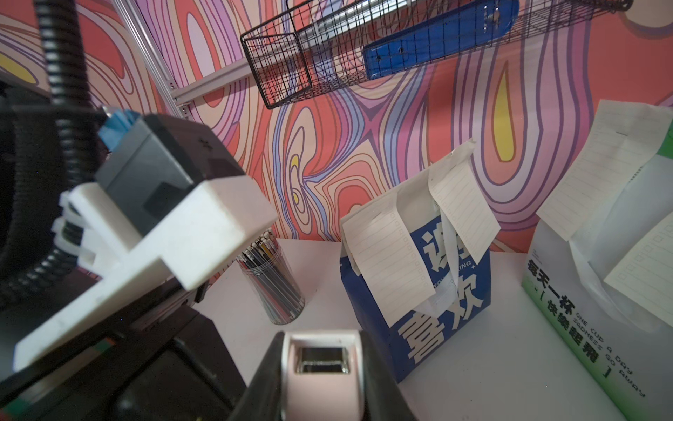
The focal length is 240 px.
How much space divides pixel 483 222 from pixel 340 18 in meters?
0.359

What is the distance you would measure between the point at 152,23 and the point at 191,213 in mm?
766

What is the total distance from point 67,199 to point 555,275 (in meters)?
0.476

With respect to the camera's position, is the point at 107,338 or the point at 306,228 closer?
the point at 107,338

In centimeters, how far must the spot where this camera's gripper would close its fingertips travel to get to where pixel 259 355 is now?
43.4

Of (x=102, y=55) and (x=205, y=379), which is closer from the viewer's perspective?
(x=205, y=379)

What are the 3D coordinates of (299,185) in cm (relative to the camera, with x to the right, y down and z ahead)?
(-7.2, -6.5, 65.2)

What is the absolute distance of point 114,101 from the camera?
1.798ft

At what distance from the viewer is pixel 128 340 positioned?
97 mm

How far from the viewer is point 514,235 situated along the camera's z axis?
1.564 ft

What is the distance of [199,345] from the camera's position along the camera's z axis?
0.110m

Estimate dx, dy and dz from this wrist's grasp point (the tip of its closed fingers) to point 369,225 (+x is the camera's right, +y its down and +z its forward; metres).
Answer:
(0.048, -0.035, 0.164)

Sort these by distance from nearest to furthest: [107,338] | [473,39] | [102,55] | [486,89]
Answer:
[107,338] → [473,39] → [486,89] → [102,55]

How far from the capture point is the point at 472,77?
0.387m

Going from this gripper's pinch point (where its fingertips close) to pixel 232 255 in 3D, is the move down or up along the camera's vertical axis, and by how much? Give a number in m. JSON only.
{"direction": "up", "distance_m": 0.037}

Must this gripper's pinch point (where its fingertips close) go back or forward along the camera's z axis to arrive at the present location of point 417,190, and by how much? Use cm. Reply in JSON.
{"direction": "forward", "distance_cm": 17.8}

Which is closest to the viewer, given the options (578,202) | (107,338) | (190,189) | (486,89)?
(190,189)

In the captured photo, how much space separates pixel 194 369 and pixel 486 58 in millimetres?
498

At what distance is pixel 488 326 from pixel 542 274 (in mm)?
106

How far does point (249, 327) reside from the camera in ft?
1.692

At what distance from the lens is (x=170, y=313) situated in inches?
4.83

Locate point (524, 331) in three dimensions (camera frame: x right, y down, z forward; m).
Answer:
(0.298, 0.169, 0.351)

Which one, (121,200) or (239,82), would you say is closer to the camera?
(121,200)

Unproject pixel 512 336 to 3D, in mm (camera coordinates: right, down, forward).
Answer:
(282, 176, 352)

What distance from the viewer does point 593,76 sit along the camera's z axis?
0.329 metres

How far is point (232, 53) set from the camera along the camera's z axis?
53.4 centimetres
